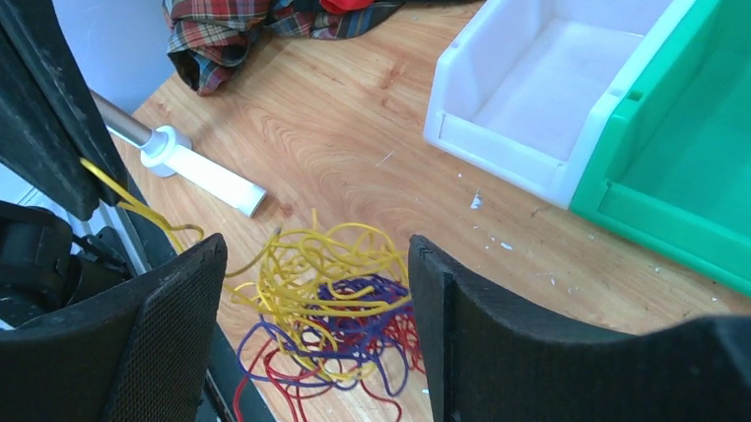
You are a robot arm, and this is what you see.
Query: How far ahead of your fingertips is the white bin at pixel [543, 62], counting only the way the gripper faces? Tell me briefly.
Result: Estimated 9.3 inches.
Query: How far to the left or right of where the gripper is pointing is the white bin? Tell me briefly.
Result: For the white bin: 7.2 inches right.
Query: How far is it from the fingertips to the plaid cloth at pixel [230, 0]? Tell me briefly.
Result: 16.2 inches away.
